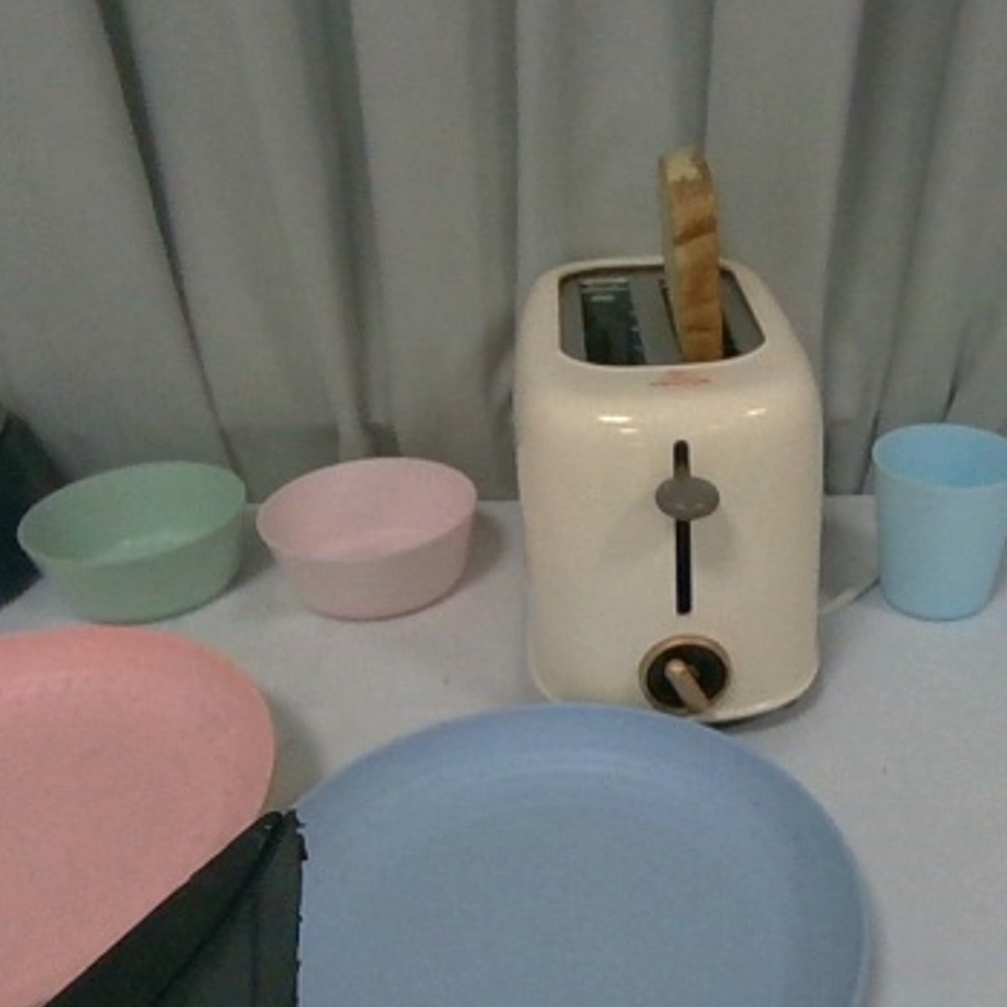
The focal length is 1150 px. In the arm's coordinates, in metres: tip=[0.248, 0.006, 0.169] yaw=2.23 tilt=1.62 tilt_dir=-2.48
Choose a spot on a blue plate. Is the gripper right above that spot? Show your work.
Blue plate: at (585, 930)
Going straight down, the gripper lands: below the picture
Offset right in the picture ≈ -0.032 m
Offset up in the picture ≈ 0.233 m
Picture right, in the arm's axes = (cos(yaw), sin(yaw)) = (cos(2.23), sin(2.23)) = (-0.612, 0.790)
Picture up, in the arm's axes = (-sin(yaw), cos(yaw)) = (-0.790, -0.612)
Move = offset right × picture right + offset up × picture up = -0.032 × (-0.612, 0.790) + 0.233 × (-0.790, -0.612) = (-0.164, -0.168) m
Goal = tip + move = (0.248, 0.006) + (-0.164, -0.168) = (0.084, -0.162) m
Distance to move = √((-0.164)² + (-0.168)²) = 0.235 m
Lined up (within 0.02 m)? 0.235 ≥ 0.02, so no
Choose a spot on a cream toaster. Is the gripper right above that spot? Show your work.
Cream toaster: at (668, 470)
Going straight down, the gripper lands: below the picture
Offset right in the picture ≈ 0.003 m
Offset up in the picture ≈ 0.335 m
Picture right, in the arm's axes = (cos(yaw), sin(yaw)) = (cos(2.23), sin(2.23)) = (-0.612, 0.790)
Picture up, in the arm's axes = (-sin(yaw), cos(yaw)) = (-0.790, -0.612)
Move = offset right × picture right + offset up × picture up = 0.003 × (-0.612, 0.790) + 0.335 × (-0.790, -0.612) = (-0.266, -0.203) m
Goal = tip + move = (0.248, 0.006) + (-0.266, -0.203) = (-0.018, -0.197) m
Distance to move = √((-0.266)² + (-0.203)²) = 0.335 m
Lined up (within 0.02 m)? 0.335 ≥ 0.02, so no
